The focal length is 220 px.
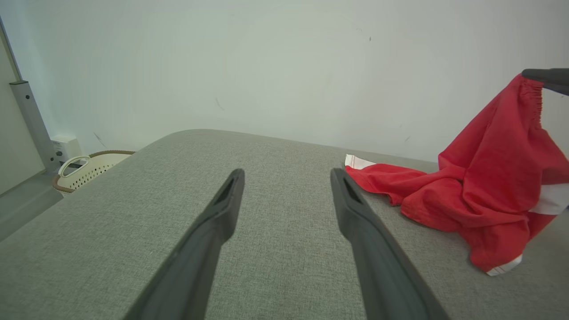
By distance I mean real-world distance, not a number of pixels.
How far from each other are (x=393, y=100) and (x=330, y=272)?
1.709ft

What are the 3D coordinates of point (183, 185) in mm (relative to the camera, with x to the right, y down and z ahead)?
(-136, 44, 297)

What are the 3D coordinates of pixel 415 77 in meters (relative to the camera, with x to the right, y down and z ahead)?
(0.347, -0.196, 0.552)

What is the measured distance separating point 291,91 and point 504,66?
545mm

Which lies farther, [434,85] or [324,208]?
[434,85]

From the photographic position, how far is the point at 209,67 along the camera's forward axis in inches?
23.79

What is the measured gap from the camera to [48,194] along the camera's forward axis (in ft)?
2.19

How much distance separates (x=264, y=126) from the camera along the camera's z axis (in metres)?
0.65

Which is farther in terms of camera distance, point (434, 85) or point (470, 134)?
point (434, 85)

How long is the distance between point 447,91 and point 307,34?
396mm

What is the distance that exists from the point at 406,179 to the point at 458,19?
0.47 meters

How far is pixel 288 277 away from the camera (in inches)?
7.78

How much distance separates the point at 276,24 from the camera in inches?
21.42

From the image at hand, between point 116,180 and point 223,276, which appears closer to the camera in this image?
point 223,276

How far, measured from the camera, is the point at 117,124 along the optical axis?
2.319ft

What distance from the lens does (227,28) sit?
0.56 metres

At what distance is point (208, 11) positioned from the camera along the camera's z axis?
1.802 feet

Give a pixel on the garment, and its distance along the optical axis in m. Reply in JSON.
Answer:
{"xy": [480, 186], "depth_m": 0.249}
